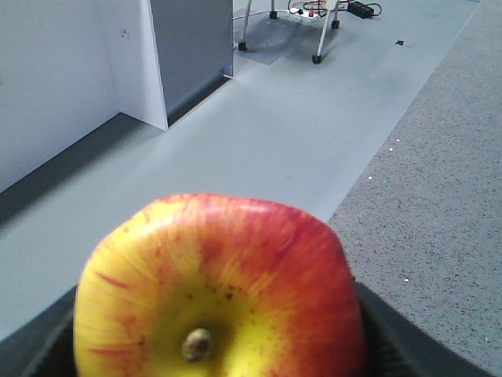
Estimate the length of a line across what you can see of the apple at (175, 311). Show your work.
Real size ≈ 6.0 cm
Opposite edges: (75, 311), (359, 311)
Size in the image = 359 - 75 = 284 px
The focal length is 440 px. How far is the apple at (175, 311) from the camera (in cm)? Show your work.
Depth = focal length · real size / size in the image = 440 · 6.0 / 284 = 9.3 cm
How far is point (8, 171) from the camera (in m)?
1.92
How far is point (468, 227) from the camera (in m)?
0.63
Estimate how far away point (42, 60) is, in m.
1.84
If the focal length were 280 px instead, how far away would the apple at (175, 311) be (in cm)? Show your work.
Depth = focal length · real size / size in the image = 280 · 6.0 / 284 = 5.9 cm
